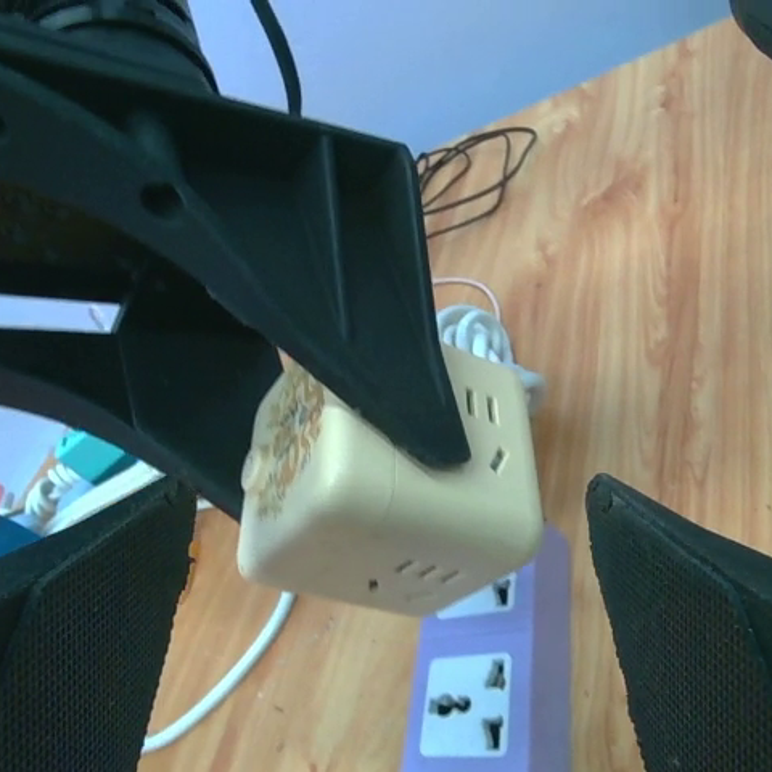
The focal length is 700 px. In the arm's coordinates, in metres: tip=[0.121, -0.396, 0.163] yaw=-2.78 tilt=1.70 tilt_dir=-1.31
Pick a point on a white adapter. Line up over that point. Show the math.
White adapter: pixel (378, 531)
Going straight down, the gripper lands at: (390, 479)
Offset right in the image ≈ -0.005 m
Offset up in the image ≈ -0.010 m
Image right, in the arm's axes = (cos(yaw), sin(yaw)) = (cos(-2.78), sin(-2.78)) = (-0.935, -0.354)
Image up, in the arm's axes = (-sin(yaw), cos(yaw)) = (0.354, -0.935)
Move = offset right × image right + offset up × image up = -0.005 × (-0.935, -0.354) + (-0.010) × (0.354, -0.935) = (0.001, 0.011) m
Goal = tip + move = (0.121, -0.396) + (0.001, 0.011) = (0.122, -0.385) m
Distance to move = √(0.001² + 0.011²) = 0.011 m
Lined up before the move (within 0.02 m)? 0.011 < 0.02, so yes
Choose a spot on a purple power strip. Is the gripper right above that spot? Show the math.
Purple power strip: pixel (525, 631)
Going straight down, the gripper lands at: (390, 479)
Offset right in the image ≈ -0.026 m, after correcting for the viewing angle (in raw pixels, the point is right of the landing spot)
Offset up in the image ≈ 0.029 m, after correcting for the viewing angle (in raw pixels, the point is below the landing spot)
Image right, in the arm's axes = (cos(yaw), sin(yaw)) = (cos(-2.78), sin(-2.78)) = (-0.935, -0.354)
Image up, in the arm's axes = (-sin(yaw), cos(yaw)) = (0.354, -0.935)
Move = offset right × image right + offset up × image up = -0.026 × (-0.935, -0.354) + 0.029 × (0.354, -0.935) = (0.035, -0.018) m
Goal = tip + move = (0.121, -0.396) + (0.035, -0.018) = (0.156, -0.414) m
Distance to move = √(0.035² + (-0.018)²) = 0.039 m
Lined up (within 0.02 m)? 0.039 ≥ 0.02, so no
